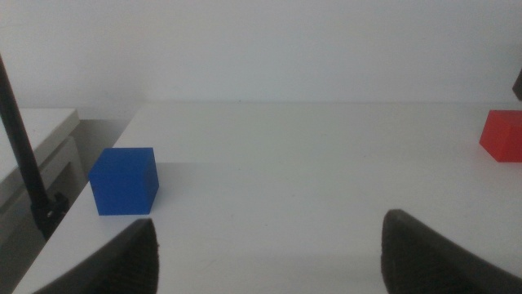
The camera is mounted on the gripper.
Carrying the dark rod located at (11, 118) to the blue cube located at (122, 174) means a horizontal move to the right in the frame.
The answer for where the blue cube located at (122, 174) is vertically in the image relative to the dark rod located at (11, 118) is down.
